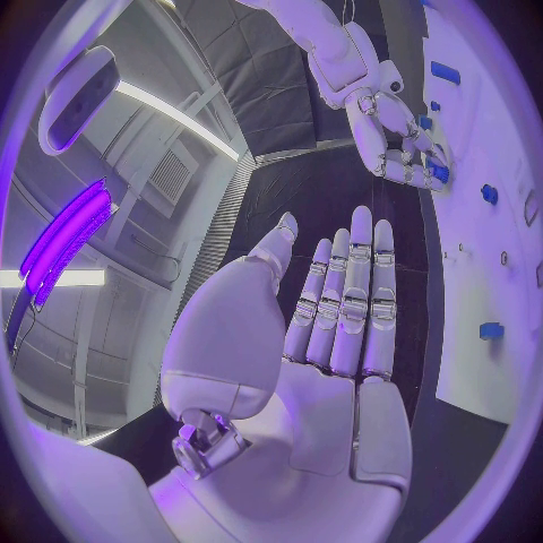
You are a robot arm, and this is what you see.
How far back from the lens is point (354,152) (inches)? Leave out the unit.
35.6
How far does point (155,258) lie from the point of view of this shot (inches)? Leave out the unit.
62.0
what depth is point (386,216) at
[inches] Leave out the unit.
26.7
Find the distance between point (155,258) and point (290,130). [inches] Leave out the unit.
73.5
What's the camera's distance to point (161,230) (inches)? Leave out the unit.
63.2
